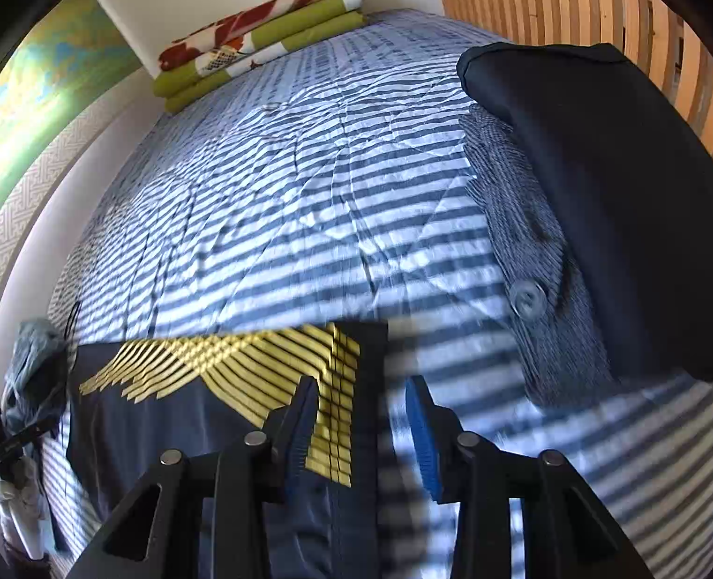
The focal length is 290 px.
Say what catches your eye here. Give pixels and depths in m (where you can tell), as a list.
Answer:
- striped bedspread (289, 195): 0.245 m
- folded blanket (265, 35)

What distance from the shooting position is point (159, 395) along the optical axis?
0.192 meters

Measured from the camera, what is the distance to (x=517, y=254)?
11.2 cm

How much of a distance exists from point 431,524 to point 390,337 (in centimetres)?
10.6

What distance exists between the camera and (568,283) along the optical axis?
0.094 m

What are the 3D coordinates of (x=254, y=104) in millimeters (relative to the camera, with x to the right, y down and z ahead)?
(-223, -412, 510)

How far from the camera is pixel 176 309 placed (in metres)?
0.229

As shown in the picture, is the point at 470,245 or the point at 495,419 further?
the point at 470,245

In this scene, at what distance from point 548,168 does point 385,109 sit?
23.9 centimetres

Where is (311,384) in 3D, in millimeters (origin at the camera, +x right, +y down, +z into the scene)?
(-18, 37, 108)

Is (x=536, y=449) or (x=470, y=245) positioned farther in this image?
(x=470, y=245)

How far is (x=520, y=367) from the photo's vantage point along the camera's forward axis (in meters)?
0.128

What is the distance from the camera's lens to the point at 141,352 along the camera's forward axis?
22.1 cm

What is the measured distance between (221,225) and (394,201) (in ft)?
0.567

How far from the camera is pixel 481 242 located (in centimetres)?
17.0

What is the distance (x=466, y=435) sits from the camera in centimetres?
7.4

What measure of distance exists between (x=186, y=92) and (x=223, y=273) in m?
1.271

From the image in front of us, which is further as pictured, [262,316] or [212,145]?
[212,145]
